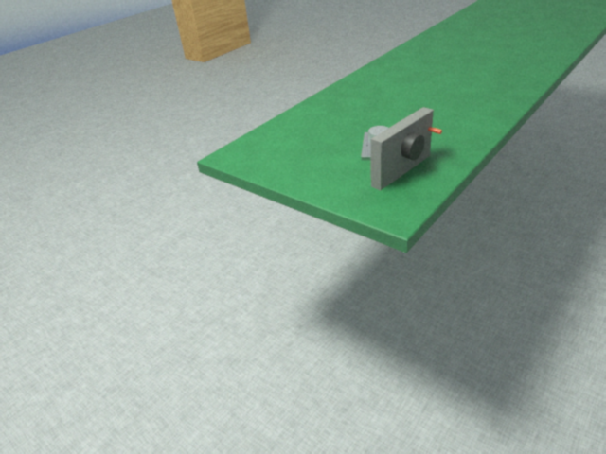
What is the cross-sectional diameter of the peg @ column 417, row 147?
about 5 cm

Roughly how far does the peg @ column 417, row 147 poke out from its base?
about 2 cm

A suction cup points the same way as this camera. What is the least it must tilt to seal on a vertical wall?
about 37 deg

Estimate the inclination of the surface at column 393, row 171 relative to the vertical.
about 0 deg

